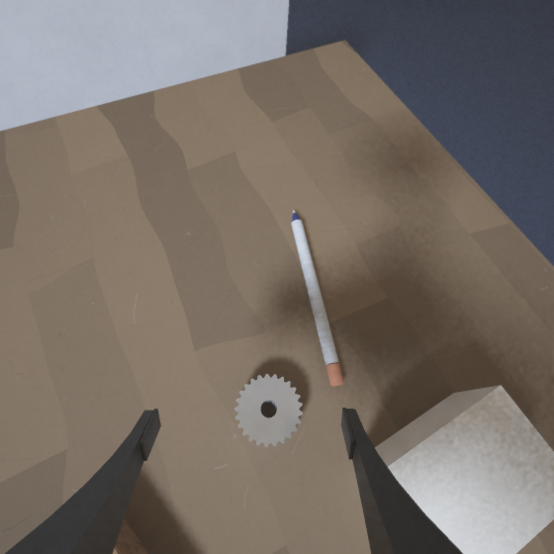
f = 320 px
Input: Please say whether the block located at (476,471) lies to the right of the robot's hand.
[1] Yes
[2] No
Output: 1
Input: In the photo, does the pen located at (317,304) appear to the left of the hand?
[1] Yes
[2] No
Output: 2
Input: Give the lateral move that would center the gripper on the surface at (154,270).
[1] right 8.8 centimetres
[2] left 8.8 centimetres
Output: 2
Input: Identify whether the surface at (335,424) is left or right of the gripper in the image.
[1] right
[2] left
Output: 1
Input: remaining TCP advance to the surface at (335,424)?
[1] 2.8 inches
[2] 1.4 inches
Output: 1
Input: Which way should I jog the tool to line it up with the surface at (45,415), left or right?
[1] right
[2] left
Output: 2
